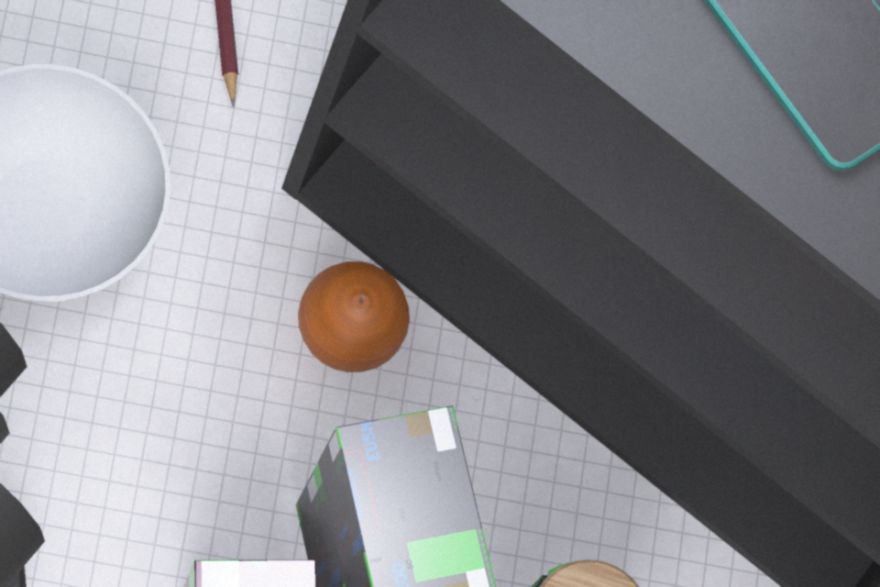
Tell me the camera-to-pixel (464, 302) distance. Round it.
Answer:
~1.9 metres.
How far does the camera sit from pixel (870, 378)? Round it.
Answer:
~1.7 metres.
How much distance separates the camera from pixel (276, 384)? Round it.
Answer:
~1.9 metres.
